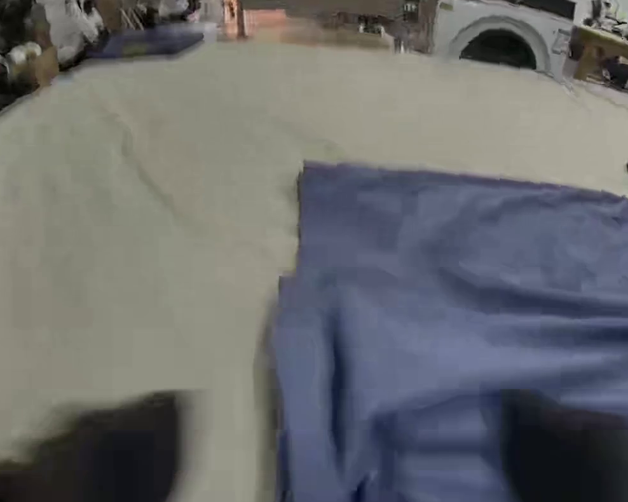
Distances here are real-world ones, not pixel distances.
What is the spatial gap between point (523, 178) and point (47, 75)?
3252 millimetres

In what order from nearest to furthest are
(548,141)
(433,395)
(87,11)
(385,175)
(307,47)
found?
(433,395)
(385,175)
(548,141)
(307,47)
(87,11)

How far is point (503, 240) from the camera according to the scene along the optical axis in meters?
0.281

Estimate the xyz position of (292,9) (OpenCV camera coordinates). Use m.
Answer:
(-0.109, -1.032, 1.328)

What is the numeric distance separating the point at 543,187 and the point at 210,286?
1.132ft

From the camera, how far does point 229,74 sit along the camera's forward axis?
65.1cm

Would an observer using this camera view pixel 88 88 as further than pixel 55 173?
Yes

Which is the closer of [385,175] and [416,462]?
[416,462]

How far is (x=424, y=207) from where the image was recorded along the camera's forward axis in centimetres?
31.2

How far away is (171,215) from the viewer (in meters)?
0.316

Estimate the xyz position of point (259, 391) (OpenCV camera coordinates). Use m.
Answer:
(-0.033, 0.083, 0.203)

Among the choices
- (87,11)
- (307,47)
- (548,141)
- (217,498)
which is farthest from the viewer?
(87,11)

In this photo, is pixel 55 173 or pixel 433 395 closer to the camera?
pixel 433 395

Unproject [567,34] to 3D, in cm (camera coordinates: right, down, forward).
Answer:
(102.4, -87.3, 104.9)

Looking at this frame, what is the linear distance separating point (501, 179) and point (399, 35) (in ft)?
4.995

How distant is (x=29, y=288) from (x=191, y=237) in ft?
0.499

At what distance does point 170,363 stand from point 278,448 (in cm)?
8.5

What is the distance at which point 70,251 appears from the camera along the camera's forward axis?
0.913 ft

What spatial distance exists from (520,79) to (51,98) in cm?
112.1

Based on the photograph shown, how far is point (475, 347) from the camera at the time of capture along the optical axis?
212 mm

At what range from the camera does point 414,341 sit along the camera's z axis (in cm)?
21.8

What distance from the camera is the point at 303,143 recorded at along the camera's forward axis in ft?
1.375

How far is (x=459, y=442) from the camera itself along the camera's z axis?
0.567 feet
